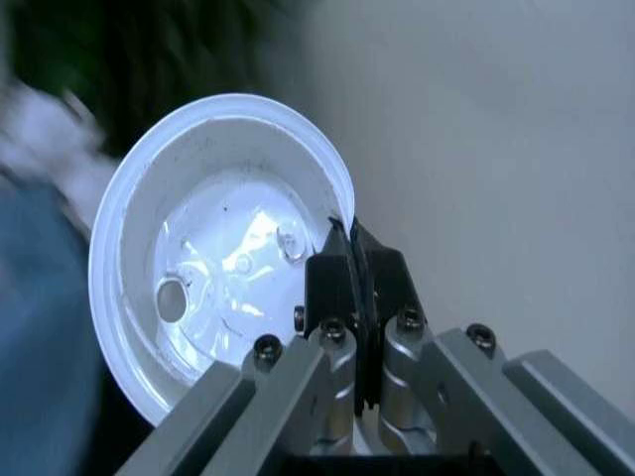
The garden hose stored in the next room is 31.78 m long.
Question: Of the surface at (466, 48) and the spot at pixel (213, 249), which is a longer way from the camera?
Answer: surface at (466, 48)

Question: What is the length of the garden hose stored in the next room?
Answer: The garden hose is 31.78 m long.

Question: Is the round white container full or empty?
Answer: It looks empty, apart from some dirt specks and moisture inside.

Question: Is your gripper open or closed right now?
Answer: Your gripper is closed, pinching the rim of something.

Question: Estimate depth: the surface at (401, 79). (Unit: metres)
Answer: 0.267

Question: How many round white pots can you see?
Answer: Just one.

